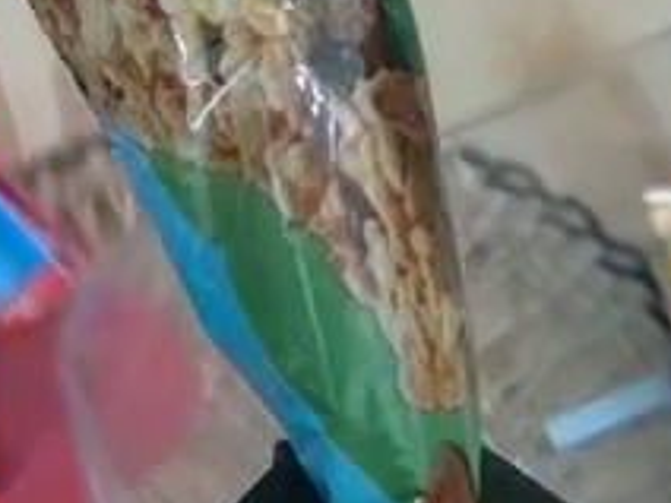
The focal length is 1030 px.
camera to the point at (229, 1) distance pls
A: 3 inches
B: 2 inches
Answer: A
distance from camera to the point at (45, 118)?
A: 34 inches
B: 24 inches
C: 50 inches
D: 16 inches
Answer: D
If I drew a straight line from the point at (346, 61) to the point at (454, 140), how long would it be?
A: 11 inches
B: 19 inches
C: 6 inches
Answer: A
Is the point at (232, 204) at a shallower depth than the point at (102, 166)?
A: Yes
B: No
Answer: A
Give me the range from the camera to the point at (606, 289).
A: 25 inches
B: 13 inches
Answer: B
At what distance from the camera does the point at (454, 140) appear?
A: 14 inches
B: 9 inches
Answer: A
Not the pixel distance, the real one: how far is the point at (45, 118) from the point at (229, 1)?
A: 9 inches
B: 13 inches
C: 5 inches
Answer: B
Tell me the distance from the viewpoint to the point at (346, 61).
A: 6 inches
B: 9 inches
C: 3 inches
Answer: C
